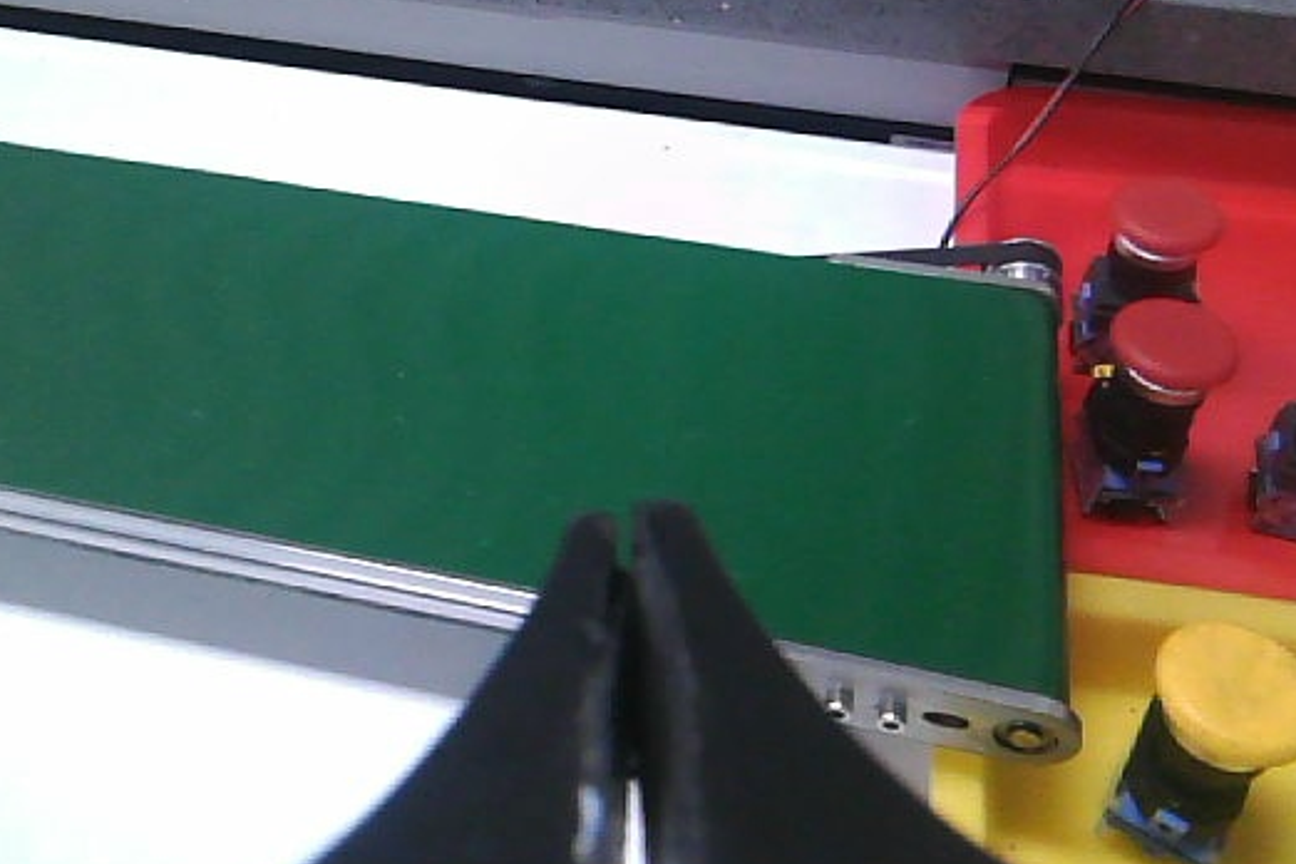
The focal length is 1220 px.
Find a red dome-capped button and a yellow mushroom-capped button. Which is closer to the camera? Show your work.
Red dome-capped button: at (1175, 343), depth ≈ 38.5 cm
Yellow mushroom-capped button: at (1235, 696), depth ≈ 30.0 cm
Comparison: 30.0 < 38.5
Answer: yellow mushroom-capped button
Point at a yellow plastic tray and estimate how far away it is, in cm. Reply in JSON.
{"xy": [1031, 815], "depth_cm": 35.5}
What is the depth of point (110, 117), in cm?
61.1
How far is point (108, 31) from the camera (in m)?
0.664
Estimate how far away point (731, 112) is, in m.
0.613
